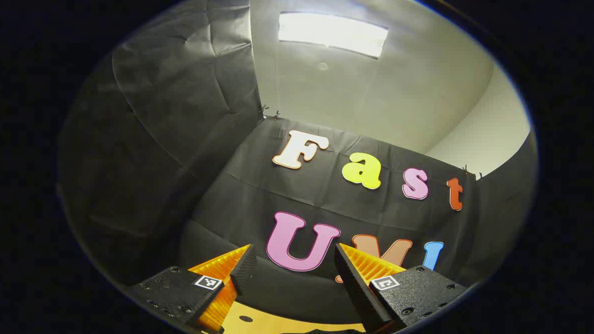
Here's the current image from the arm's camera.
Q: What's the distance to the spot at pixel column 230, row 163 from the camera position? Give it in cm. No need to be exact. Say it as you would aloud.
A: Eighty-seven centimetres.
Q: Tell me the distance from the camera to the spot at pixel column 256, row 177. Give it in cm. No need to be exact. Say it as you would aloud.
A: Eighty centimetres.
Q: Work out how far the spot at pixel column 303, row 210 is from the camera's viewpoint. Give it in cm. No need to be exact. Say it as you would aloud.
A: Sixty-nine centimetres.
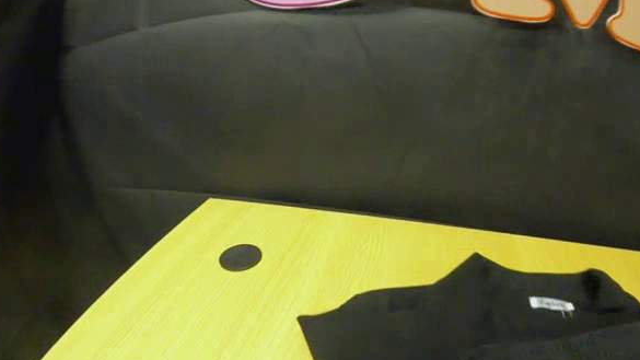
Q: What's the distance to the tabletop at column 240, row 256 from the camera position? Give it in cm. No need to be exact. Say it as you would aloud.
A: Forty centimetres.
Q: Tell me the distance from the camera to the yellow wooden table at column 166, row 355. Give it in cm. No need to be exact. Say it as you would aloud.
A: Twenty-five centimetres.
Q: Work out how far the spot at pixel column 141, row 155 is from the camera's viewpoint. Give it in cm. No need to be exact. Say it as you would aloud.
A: Sixty centimetres.
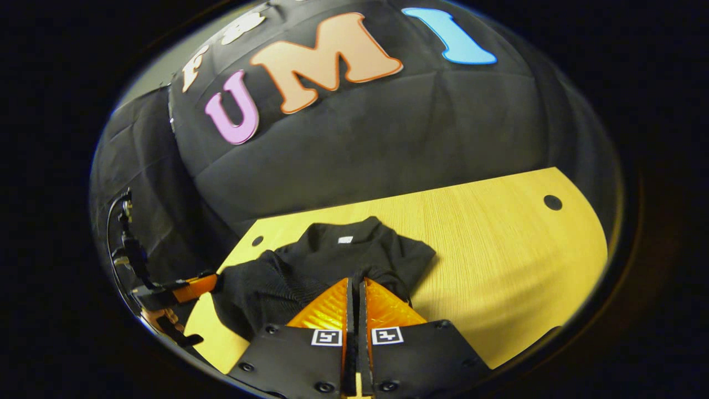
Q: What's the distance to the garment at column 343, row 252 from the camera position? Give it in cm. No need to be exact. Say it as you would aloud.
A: Thirty-three centimetres.
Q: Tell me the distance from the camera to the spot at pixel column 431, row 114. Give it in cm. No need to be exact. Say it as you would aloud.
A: Thirty-four centimetres.
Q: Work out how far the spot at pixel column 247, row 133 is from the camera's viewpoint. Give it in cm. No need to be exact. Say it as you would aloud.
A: Forty-eight centimetres.
